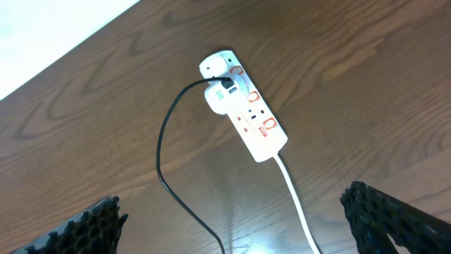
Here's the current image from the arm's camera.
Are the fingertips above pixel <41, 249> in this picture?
Yes.
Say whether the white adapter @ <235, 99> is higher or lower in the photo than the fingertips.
In the photo, the white adapter @ <235, 99> appears higher than the fingertips.
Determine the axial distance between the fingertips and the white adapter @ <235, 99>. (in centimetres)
Approx. 28.0 centimetres.
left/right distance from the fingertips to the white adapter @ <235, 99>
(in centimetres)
I'd say 1.8 centimetres to the right.
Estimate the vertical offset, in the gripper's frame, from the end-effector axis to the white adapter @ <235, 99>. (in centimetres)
The gripper should go 4.4 centimetres down.
